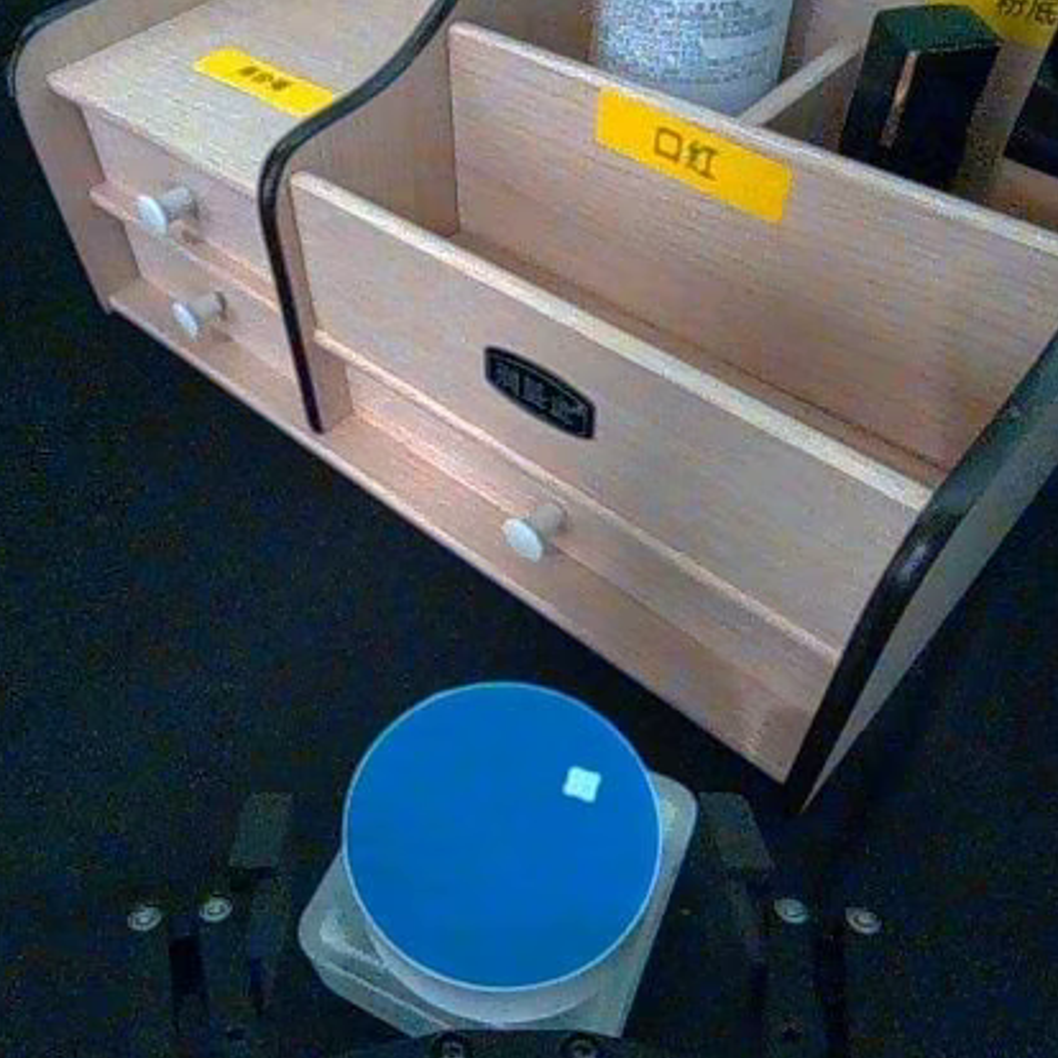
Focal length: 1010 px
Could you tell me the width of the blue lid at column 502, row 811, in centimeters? 5.2cm
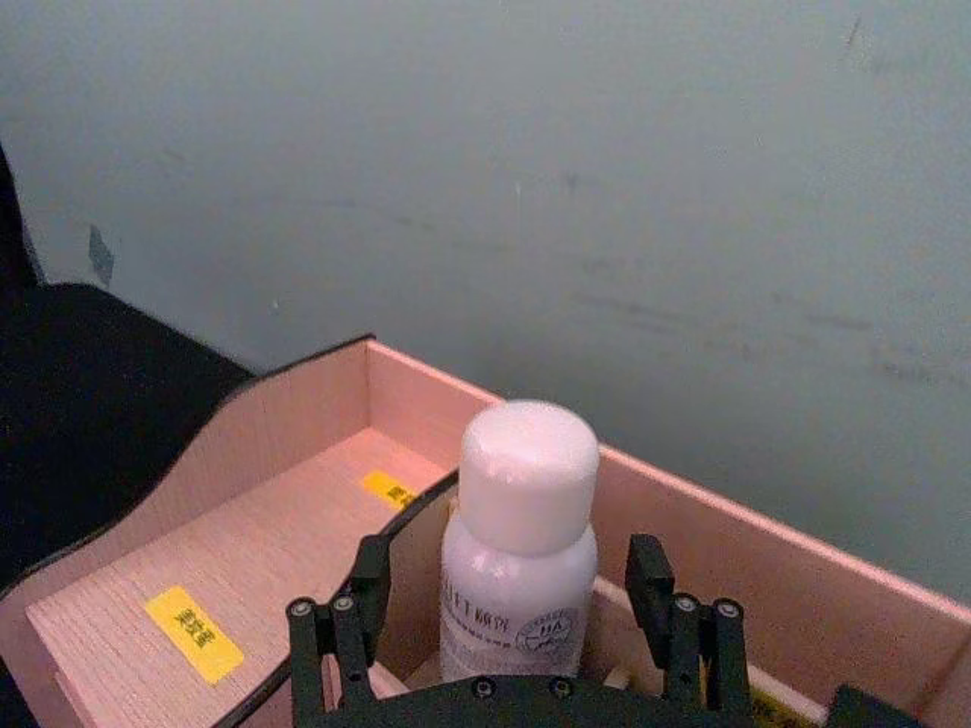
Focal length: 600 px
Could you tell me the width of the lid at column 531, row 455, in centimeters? 3.3cm
